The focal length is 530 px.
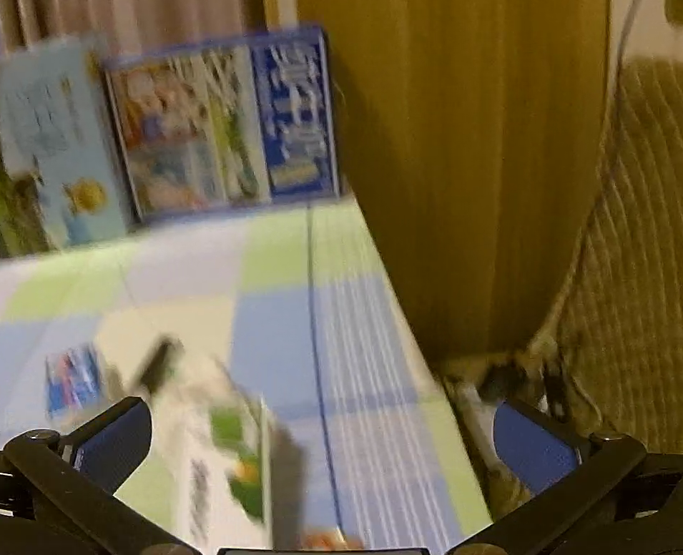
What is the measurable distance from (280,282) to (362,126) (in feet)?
1.056

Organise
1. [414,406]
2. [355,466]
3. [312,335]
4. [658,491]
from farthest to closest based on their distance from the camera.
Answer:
[312,335]
[414,406]
[355,466]
[658,491]

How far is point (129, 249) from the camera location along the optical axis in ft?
2.132

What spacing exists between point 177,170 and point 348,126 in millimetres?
256

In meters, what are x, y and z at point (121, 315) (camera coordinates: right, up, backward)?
(-0.229, -0.040, -0.526)

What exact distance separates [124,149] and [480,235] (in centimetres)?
58.7

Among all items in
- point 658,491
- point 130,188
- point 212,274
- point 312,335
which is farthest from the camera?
point 130,188

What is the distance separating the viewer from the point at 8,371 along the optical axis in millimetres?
457

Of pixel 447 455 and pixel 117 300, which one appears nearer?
pixel 447 455

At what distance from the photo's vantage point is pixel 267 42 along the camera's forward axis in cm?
59.0

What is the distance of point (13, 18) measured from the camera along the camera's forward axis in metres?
1.207

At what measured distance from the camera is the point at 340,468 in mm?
353

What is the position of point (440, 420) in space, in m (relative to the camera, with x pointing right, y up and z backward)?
(0.073, -0.106, -0.382)

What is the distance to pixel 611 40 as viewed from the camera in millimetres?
747

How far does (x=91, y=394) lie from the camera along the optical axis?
1.259 feet

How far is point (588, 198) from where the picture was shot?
0.905 metres

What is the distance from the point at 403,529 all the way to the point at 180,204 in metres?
0.525

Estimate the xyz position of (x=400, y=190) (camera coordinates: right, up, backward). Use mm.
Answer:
(92, 135, -826)

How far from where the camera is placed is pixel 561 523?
0.064 meters

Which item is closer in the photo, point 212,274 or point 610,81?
point 212,274

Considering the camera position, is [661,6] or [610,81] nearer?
[661,6]

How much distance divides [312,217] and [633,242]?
46.6 cm

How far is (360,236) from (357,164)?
206 millimetres
